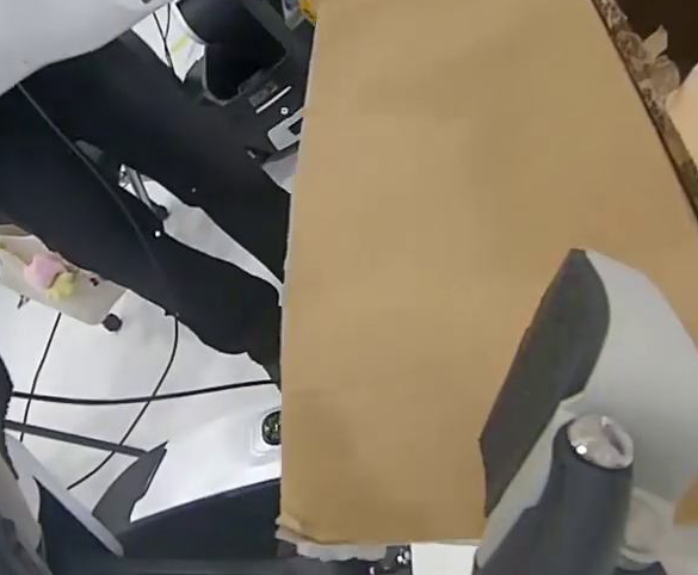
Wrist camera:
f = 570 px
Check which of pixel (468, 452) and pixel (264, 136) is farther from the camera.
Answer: pixel (264, 136)
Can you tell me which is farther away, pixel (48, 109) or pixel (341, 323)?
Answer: pixel (48, 109)
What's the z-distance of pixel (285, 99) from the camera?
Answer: 146.8 centimetres
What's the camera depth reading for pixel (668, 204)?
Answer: 15.0 centimetres
